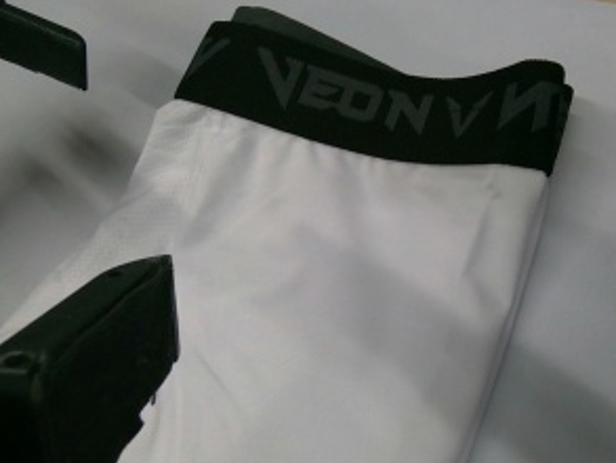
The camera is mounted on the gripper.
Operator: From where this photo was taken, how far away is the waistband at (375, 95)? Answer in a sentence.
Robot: From the lens, the waistband at (375, 95) is about 16.8 centimeters away.
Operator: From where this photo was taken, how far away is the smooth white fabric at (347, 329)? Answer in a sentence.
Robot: From the lens, the smooth white fabric at (347, 329) is about 15.7 centimeters away.
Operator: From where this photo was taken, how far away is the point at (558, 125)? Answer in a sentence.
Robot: From the lens, the point at (558, 125) is about 13.6 centimeters away.
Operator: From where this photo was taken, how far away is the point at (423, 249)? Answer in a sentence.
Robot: From the lens, the point at (423, 249) is about 15.7 centimeters away.
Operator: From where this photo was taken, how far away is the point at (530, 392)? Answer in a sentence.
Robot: From the lens, the point at (530, 392) is about 12.5 centimeters away.
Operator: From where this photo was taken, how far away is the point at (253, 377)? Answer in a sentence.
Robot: From the lens, the point at (253, 377) is about 16.3 centimeters away.
